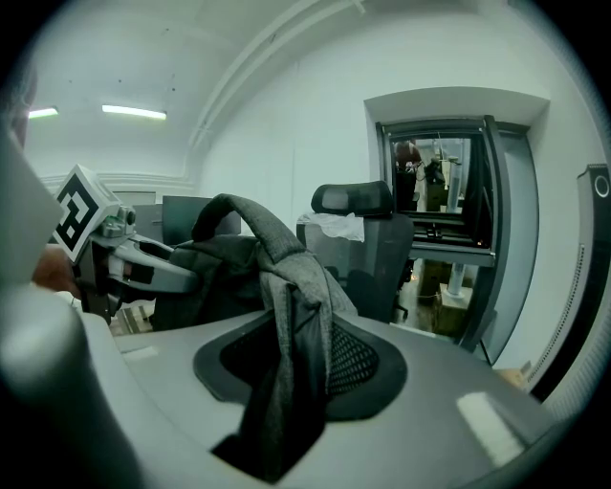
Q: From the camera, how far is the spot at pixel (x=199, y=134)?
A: 234.4 centimetres
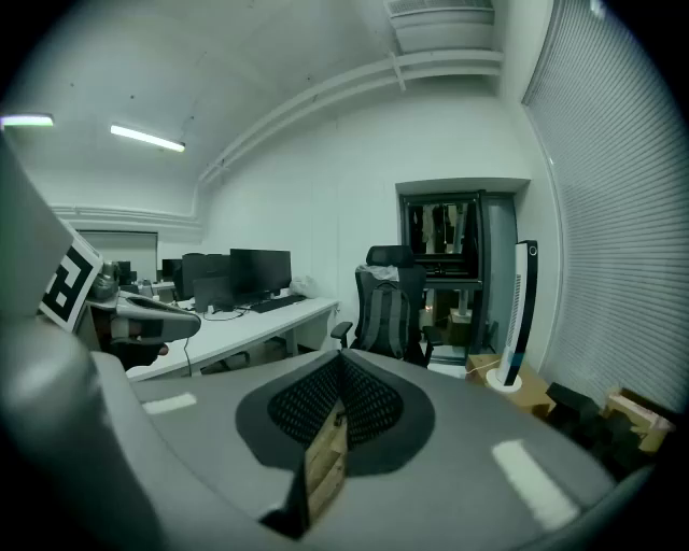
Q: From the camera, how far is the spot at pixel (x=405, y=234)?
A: 161.9 centimetres
